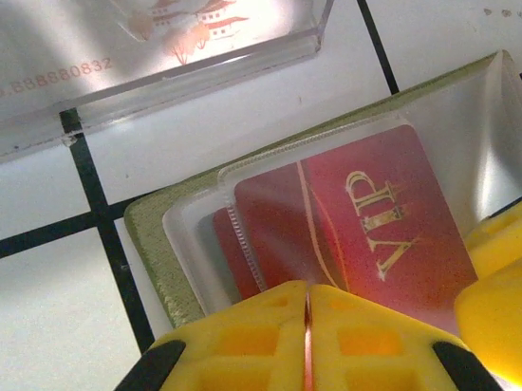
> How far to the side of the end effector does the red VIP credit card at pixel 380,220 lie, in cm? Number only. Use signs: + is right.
2.0
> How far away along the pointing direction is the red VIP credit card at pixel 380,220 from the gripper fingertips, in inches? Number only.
0.7
